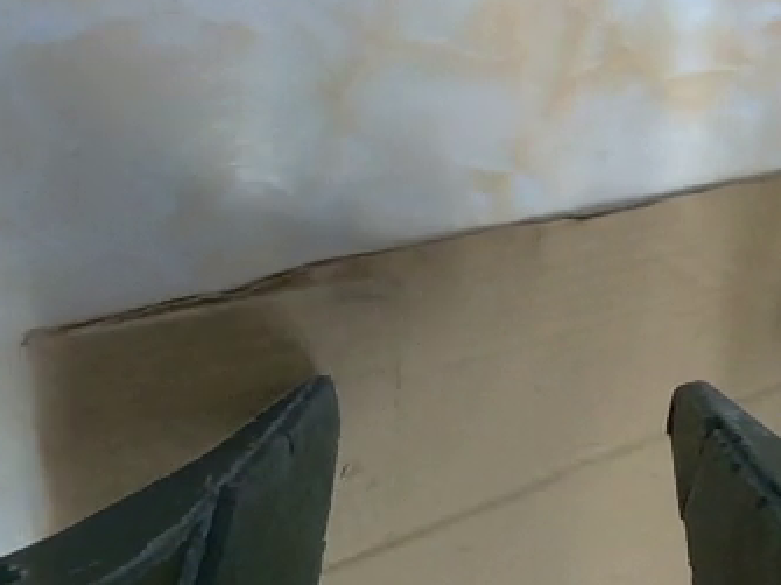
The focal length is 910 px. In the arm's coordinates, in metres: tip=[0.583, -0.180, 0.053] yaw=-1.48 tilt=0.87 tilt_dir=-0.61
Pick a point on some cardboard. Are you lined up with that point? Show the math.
Cardboard: at (500, 357)
Going straight down, the gripper lands at: (421, 360)
Error right in the image ≈ 0.019 m
Error up in the image ≈ -0.004 m
Image right, in the arm's axes = (cos(yaw), sin(yaw)) = (cos(-1.48), sin(-1.48)) = (0.091, -0.996)
Image up, in the arm's axes = (-sin(yaw), cos(yaw)) = (0.996, 0.091)
Move = error right · image right + error up · image up = 0.019 · (0.091, -0.996) + (-0.004) · (0.996, 0.091) = (-0.002, -0.019) m
New position = tip + move = (0.583, -0.180) + (-0.002, -0.019) = (0.581, -0.199) m
Distance to move = √((-0.002)² + (-0.019)²) = 0.019 m
Lined up (within 0.02 m)? 0.019 < 0.02, so yes
